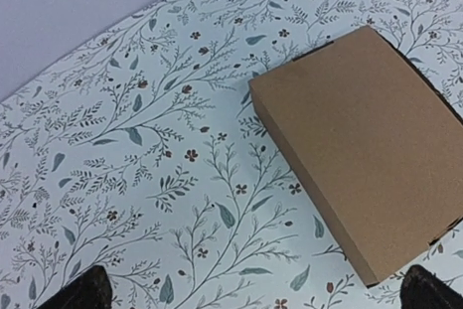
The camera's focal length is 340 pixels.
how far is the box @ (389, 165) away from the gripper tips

10.4 inches

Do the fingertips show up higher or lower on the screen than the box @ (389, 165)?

lower

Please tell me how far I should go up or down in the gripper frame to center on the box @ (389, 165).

down: 3.6 inches

